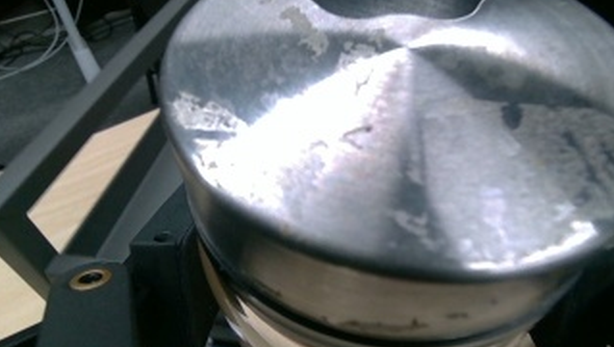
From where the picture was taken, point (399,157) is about five centimetres away.
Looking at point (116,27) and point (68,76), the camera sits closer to point (68,76).
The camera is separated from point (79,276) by seven centimetres.
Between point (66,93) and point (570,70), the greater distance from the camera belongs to point (66,93).
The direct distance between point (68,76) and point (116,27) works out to fifty-three centimetres.
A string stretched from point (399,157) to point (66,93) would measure two hundred forty-six centimetres.
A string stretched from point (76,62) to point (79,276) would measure two hundred seventy centimetres.
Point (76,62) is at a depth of two hundred thirty-seven centimetres.
